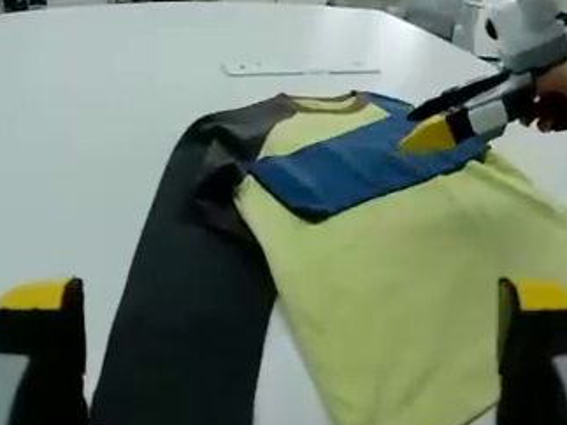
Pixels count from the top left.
farthest of the surface at <323, 115> and the garment at pixel <397, 259>:
The surface at <323, 115>.
the surface at <190, 332> distance from viewpoint:
222 millimetres.
far object the surface at <244, 158> vs the surface at <411, 0>:
The surface at <411, 0>.
camera range to the surface at <436, 392>:
203 millimetres.
nearer the camera, the surface at <350, 23> or the surface at <136, 120>:
The surface at <136, 120>.
distance the surface at <323, 115> to the garment at pixel <397, 259>:
244 millimetres.
